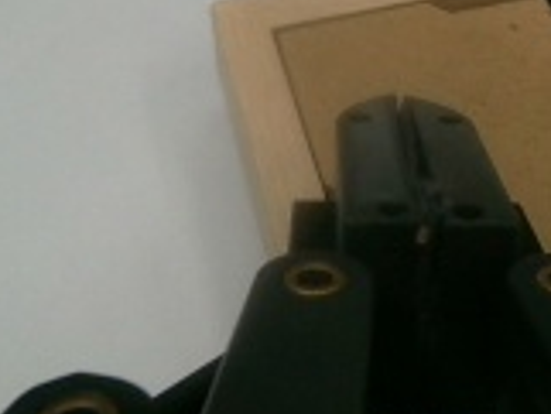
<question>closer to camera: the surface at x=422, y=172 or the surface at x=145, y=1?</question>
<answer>the surface at x=422, y=172</answer>
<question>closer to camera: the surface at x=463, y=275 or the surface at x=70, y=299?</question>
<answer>the surface at x=463, y=275</answer>
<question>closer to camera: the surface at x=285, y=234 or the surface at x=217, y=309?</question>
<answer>the surface at x=285, y=234</answer>
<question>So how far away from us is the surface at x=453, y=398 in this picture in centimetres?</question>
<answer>7.8 cm</answer>
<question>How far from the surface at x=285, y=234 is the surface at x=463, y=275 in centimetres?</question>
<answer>2.9 cm</answer>
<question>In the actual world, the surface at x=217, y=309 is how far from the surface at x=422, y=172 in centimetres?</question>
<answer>6.2 cm</answer>
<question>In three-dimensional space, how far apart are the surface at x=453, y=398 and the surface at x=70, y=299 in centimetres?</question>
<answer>8.0 cm</answer>
